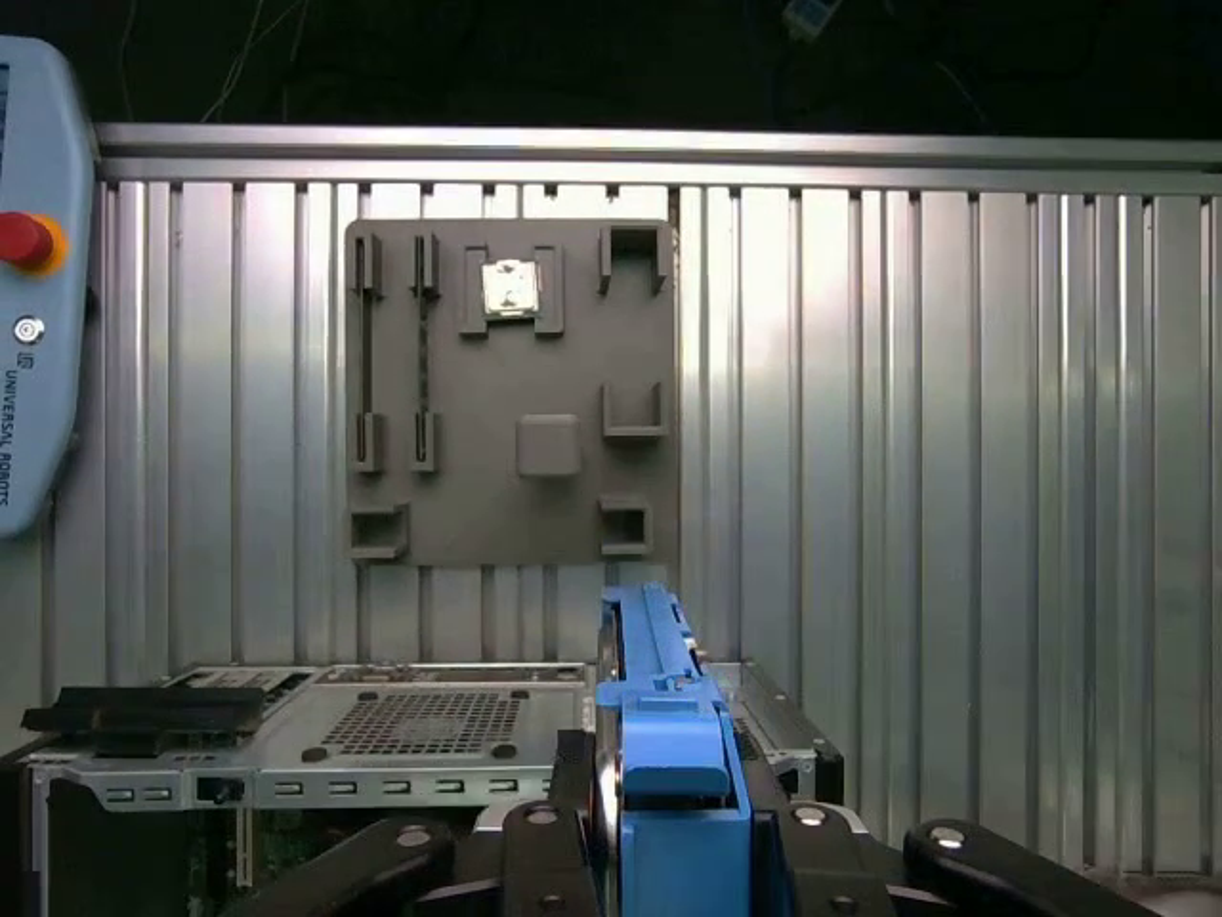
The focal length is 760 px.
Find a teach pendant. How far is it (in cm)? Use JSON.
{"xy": [41, 287], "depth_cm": 44.0}
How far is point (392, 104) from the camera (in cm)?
131.5
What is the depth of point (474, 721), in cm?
36.9
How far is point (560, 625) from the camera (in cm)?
48.6
